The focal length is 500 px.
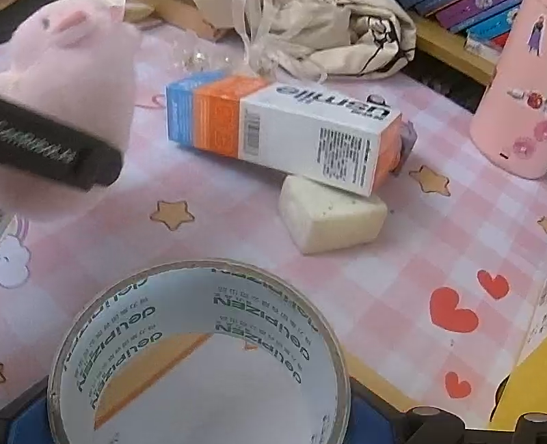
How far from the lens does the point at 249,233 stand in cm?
30.4

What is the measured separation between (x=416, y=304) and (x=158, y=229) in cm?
15.7

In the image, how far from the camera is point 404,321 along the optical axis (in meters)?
0.28

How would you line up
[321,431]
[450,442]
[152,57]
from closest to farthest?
[450,442] → [321,431] → [152,57]

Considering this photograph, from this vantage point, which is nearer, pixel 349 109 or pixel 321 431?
pixel 321 431

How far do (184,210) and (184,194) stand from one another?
14 millimetres

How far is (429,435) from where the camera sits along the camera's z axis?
0.08 m

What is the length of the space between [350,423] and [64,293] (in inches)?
7.20

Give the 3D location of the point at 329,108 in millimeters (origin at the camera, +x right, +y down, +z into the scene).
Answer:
(35, -69, 305)

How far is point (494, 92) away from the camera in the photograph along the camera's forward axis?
41.3 cm

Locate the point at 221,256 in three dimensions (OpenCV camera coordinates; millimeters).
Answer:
(-29, 19, 288)

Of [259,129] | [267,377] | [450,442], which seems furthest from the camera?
[259,129]

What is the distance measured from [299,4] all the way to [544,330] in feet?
1.16

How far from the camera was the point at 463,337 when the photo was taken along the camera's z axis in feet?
0.92

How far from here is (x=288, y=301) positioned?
0.14 m

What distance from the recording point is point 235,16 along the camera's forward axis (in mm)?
465

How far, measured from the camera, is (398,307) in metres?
0.28

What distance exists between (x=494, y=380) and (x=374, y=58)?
324 mm

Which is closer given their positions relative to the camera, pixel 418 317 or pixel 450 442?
pixel 450 442

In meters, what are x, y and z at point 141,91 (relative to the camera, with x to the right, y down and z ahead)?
(-0.106, -0.109, 0.401)

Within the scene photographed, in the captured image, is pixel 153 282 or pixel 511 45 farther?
pixel 511 45

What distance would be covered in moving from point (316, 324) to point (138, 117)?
288 millimetres

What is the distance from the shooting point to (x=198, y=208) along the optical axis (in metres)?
0.31
